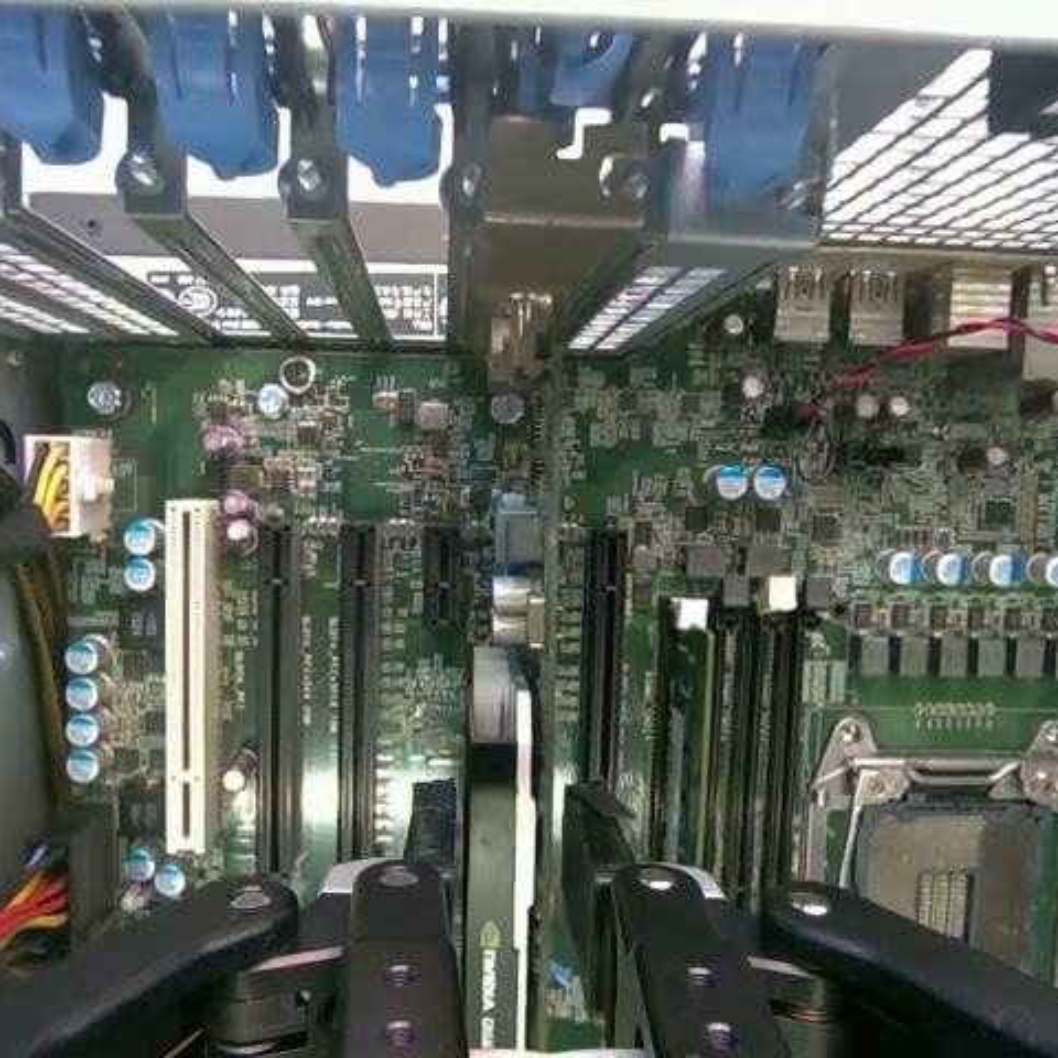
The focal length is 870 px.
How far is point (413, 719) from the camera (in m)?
0.22
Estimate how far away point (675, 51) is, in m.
0.10
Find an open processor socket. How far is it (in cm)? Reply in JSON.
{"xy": [937, 838], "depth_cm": 22.8}
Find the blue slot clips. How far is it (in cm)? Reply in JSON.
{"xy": [212, 91], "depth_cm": 9.3}
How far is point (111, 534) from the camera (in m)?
0.22
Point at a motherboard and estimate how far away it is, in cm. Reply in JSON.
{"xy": [739, 554], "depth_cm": 22.2}
